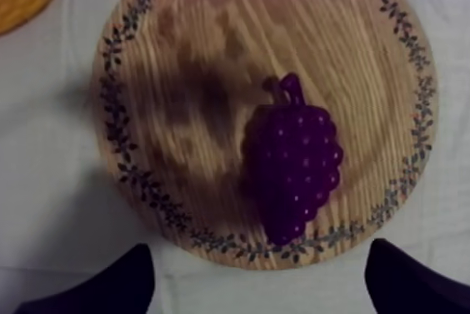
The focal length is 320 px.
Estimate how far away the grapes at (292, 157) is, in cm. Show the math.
Actual size ≈ 8.7 cm
Edge pixels: (247, 171), (337, 144)
Size in pixels = √((337 − 247)² + (171 − 144)²) = 94 px
Distance = focal length × actual size / size in pixels = 320 × 8.7 / 94 = 29.6 cm
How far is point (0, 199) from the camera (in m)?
0.291
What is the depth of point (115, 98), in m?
0.289
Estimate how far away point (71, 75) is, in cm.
28.4
